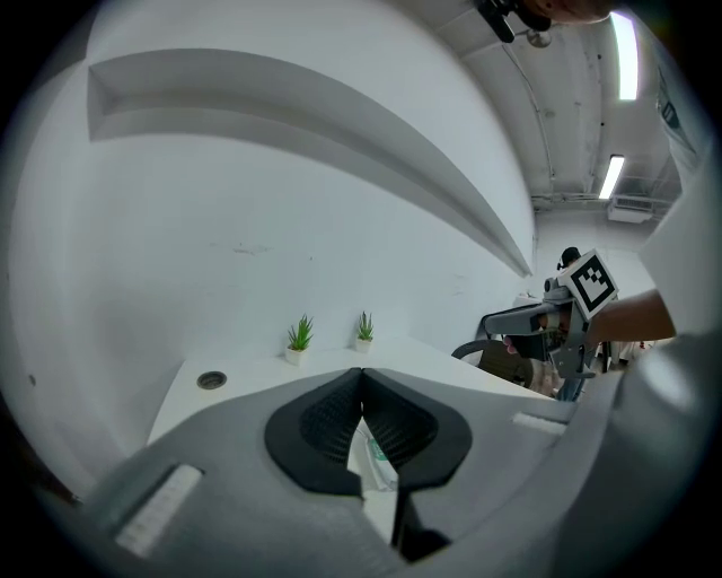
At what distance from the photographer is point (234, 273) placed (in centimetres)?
36.1

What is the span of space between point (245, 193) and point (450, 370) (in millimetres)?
772

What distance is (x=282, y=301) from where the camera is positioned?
0.436m

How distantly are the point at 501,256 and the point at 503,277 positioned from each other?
29.6cm

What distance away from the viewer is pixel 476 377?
432 mm

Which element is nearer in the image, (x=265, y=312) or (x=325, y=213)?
(x=265, y=312)

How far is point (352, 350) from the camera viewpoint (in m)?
0.549

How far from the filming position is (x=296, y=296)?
0.456 metres

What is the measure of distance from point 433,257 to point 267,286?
70.8cm

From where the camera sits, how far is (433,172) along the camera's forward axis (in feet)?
2.041

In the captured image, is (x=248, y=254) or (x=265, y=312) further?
(x=265, y=312)

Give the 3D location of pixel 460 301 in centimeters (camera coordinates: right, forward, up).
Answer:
(64.5, 101.6, -10.2)

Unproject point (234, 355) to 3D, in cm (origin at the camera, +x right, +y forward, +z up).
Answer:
(-34.0, 37.5, -18.4)

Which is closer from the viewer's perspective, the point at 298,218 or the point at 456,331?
the point at 298,218

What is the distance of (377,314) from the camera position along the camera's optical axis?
0.625 metres

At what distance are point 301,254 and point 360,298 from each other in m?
0.241

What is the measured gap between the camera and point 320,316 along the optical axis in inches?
19.81

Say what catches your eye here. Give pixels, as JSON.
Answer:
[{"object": "pack", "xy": [373, 456]}]
